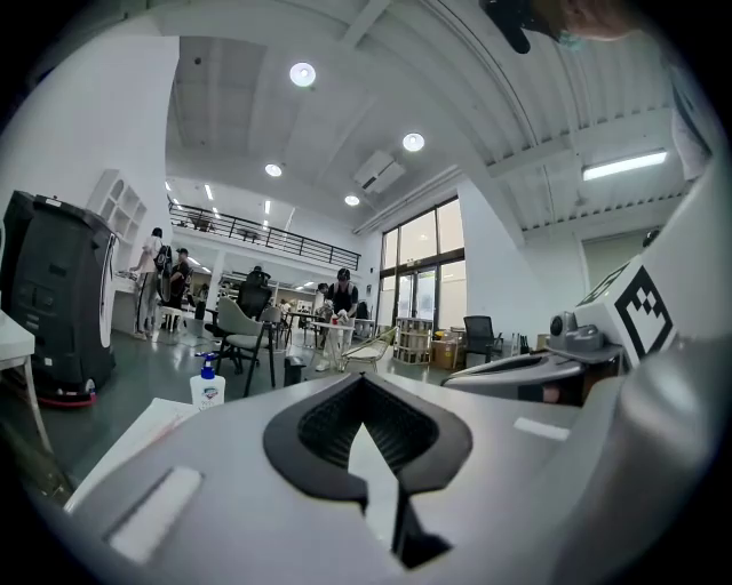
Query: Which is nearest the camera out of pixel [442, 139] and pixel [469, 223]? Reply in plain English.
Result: Pixel [442, 139] is closer to the camera.
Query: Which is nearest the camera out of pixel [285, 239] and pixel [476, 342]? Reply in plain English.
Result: Pixel [476, 342] is closer to the camera.
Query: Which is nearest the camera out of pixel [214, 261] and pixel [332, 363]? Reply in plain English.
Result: Pixel [332, 363] is closer to the camera.
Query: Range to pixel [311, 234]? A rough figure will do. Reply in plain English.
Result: The depth is 6.6 m.
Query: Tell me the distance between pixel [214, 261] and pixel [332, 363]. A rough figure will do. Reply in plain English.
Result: ~5.3 m
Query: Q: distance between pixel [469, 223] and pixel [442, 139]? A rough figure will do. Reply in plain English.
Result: They're about 3.0 m apart.
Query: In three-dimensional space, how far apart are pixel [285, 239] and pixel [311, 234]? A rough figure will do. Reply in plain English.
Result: About 1.1 m.
